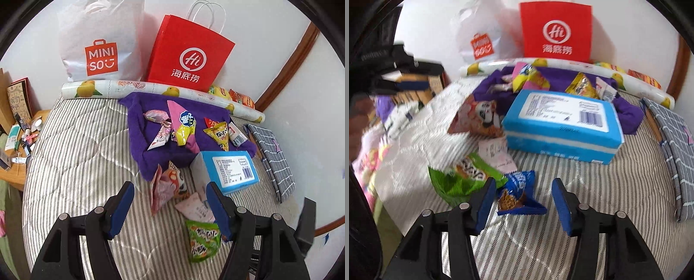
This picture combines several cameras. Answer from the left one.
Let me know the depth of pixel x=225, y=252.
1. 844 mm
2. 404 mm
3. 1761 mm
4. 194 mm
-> 4
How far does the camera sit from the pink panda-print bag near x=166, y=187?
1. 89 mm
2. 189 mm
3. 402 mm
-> 2
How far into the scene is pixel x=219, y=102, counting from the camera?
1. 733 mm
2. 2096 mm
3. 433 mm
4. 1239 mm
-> 3
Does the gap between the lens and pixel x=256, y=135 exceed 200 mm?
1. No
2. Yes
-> 2
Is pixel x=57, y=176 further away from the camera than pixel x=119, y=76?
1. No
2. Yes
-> 1
